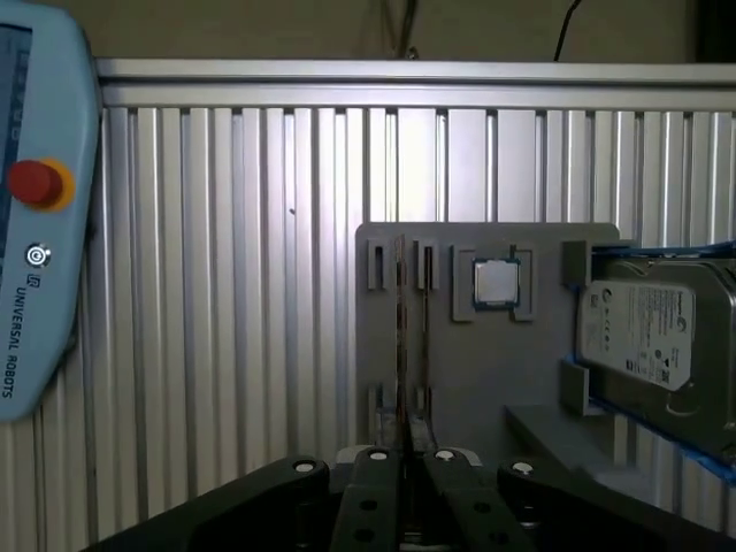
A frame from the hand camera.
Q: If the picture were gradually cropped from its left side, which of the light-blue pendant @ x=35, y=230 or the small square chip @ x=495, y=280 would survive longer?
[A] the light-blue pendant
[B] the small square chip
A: B
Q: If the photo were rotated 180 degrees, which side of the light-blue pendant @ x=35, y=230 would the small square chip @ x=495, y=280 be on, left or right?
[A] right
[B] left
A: B
